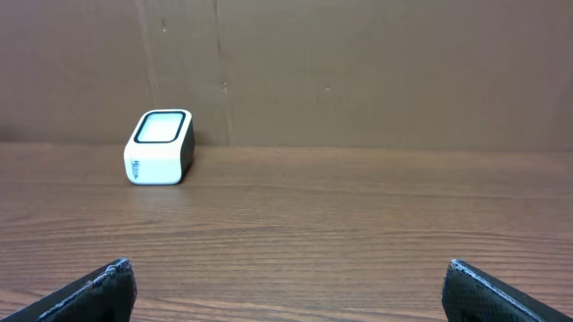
**Question:** Does the gap between the lens and the spot at (291, 233) exceed 19 cm?
**Answer:** yes

**Question:** How far off is the brown cardboard wall at (370, 64) from whoever took this picture? Reply in plain English.
**Answer:** Its depth is about 57 cm.

**Question:** Distance of the spot at (503, 121) from the lens? Reply in plain English.
**Answer:** The spot at (503, 121) sits about 59 cm away.

